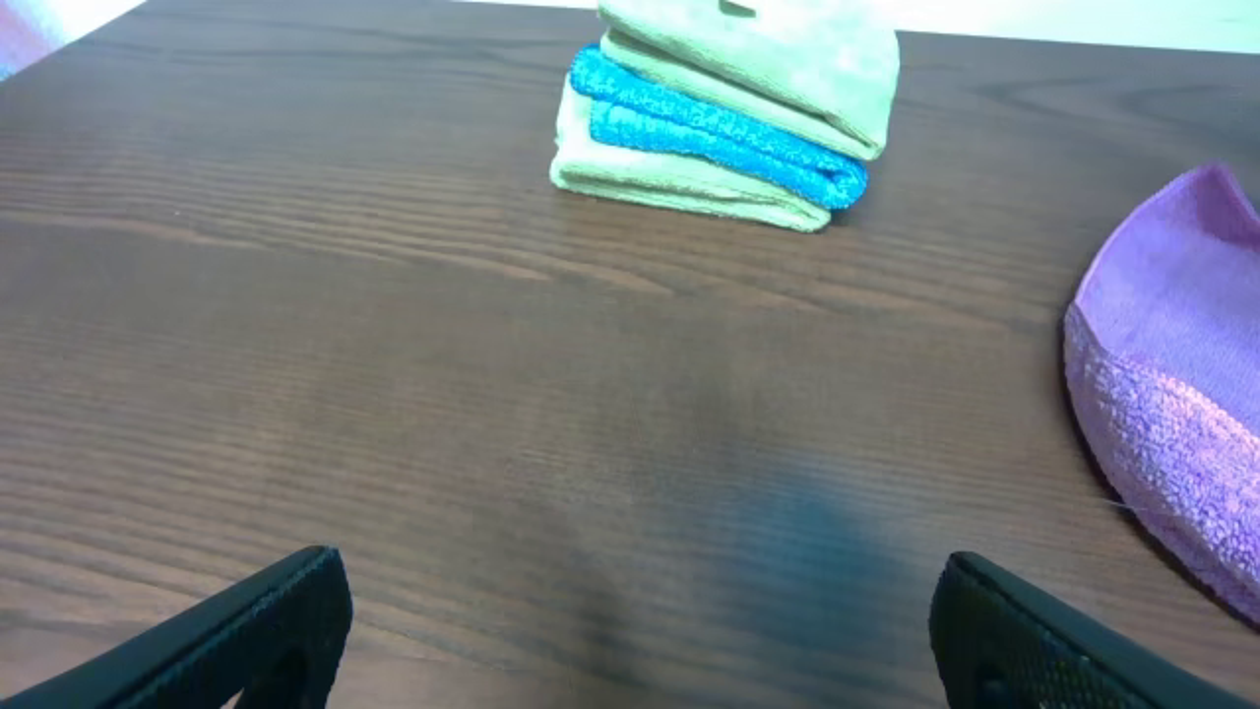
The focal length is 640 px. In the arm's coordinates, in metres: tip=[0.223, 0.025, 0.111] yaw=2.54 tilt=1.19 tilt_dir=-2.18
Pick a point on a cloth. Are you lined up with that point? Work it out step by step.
Cloth: pixel (794, 62)
Where the gripper would land, going straight down: below the picture
Offset right in the picture ≈ 0.076 m
Offset up in the picture ≈ 0.269 m
Picture right, in the arm's axes = (cos(yaw), sin(yaw)) = (cos(2.54), sin(2.54)) = (-0.824, 0.566)
Picture up, in the arm's axes = (-sin(yaw), cos(yaw)) = (-0.566, -0.824)
Move = offset right × picture right + offset up × picture up = 0.076 × (-0.824, 0.566) + 0.269 × (-0.566, -0.824) = (-0.215, -0.179) m
Goal = tip + move = (0.223, 0.025) + (-0.215, -0.179) = (0.008, -0.154) m
Distance to move = √((-0.215)² + (-0.179)²) = 0.280 m
Lined up (within 0.02 m)? 0.280 ≥ 0.02, so no
